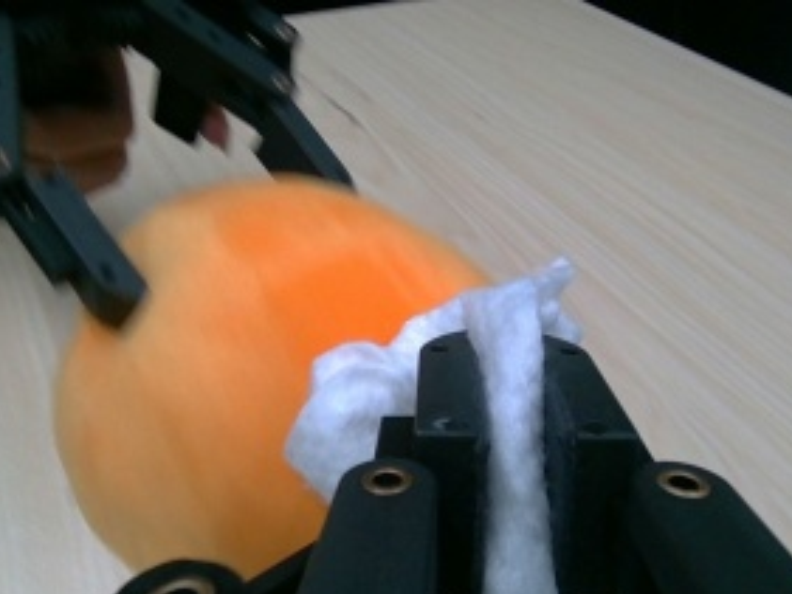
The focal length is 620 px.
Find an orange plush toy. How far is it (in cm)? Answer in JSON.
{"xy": [288, 274], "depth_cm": 12.2}
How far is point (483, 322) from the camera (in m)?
0.10
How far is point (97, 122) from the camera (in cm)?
20.4
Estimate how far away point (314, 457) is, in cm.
8.7
